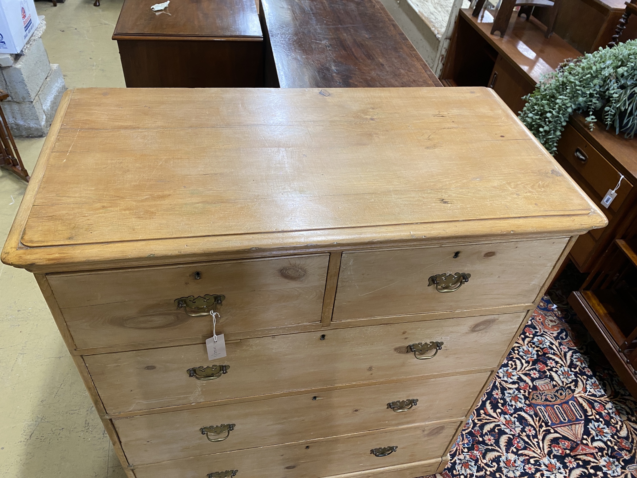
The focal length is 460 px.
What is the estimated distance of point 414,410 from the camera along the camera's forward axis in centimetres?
128

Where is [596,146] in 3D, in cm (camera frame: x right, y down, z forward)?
(102, -34, 168)

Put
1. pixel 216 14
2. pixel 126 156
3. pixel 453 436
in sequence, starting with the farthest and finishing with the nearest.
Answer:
pixel 216 14, pixel 453 436, pixel 126 156

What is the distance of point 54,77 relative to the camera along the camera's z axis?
9.36ft

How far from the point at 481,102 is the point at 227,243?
0.79 meters

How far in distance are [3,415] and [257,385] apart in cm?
108

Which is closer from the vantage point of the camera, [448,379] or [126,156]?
[126,156]

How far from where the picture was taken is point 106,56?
3.54m

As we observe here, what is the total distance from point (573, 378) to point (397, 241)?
150 cm

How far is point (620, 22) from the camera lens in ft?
6.20

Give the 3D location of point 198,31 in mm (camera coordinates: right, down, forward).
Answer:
(-529, -912, 2021)

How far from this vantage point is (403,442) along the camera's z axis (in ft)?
4.56

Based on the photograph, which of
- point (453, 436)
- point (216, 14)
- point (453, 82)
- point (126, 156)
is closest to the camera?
point (126, 156)

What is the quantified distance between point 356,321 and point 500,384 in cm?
115

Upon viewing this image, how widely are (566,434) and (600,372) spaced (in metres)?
0.37

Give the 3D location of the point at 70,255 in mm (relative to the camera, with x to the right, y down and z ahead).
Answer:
(-371, 24, 687)

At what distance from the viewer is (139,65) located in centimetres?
205

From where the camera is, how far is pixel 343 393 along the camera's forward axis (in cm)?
115

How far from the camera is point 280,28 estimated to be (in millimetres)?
1967

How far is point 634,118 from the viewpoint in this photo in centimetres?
160

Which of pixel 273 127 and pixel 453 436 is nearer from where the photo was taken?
pixel 273 127

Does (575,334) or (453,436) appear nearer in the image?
(453,436)

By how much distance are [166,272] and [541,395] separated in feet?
5.35
